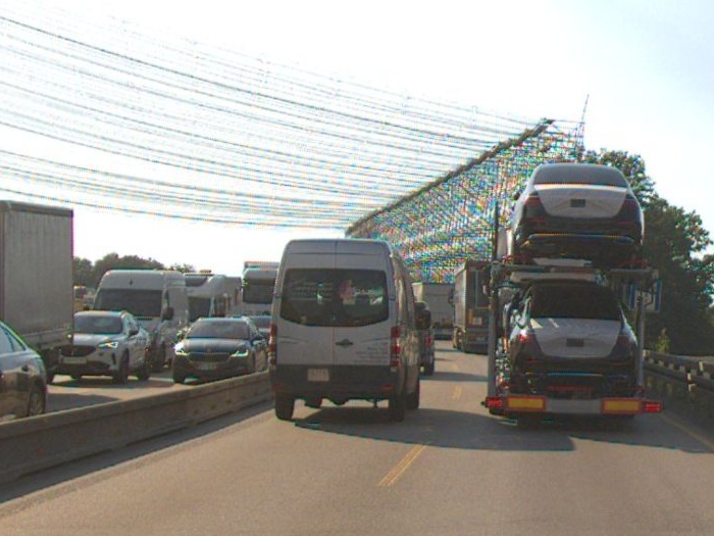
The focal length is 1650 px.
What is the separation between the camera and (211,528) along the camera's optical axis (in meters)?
12.1

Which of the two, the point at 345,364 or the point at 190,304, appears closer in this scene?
the point at 345,364

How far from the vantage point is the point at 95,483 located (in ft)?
50.9

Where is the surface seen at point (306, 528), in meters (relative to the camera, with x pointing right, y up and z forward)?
(-0.36, -1.81, 12.19)

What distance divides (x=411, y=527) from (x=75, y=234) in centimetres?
2287

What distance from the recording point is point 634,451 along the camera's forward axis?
19749 millimetres

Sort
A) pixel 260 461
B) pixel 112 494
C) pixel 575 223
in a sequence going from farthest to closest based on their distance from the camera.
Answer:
1. pixel 575 223
2. pixel 260 461
3. pixel 112 494

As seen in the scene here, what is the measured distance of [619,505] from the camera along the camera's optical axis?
13.6 metres

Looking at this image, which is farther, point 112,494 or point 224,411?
point 224,411

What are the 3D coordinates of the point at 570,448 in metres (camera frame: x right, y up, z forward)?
(2.60, -2.11, 20.07)

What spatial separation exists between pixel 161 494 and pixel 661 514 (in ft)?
14.5

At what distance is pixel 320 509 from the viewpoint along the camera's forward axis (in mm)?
13353

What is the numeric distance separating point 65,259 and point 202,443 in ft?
43.8

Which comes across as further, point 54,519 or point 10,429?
point 10,429

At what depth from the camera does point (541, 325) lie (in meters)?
23.1

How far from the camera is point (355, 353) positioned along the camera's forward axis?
24.0m

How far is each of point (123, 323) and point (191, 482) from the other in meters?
23.2

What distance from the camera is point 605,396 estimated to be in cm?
2383

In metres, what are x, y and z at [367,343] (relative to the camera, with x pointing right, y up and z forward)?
(0.16, -1.03, 24.03)

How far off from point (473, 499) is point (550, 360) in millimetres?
8828

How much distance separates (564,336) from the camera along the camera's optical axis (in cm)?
2280

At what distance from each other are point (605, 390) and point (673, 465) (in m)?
6.73

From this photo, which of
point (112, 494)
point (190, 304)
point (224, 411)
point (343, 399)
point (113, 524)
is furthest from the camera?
point (190, 304)
